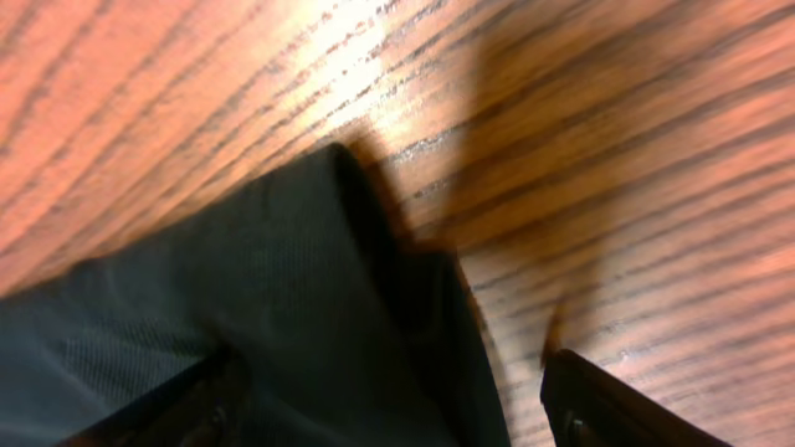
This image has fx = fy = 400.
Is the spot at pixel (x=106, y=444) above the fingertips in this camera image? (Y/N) N
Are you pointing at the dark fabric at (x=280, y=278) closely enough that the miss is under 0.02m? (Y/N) N
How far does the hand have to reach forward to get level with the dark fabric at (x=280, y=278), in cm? 0.9cm
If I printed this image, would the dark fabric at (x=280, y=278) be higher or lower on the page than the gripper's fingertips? higher
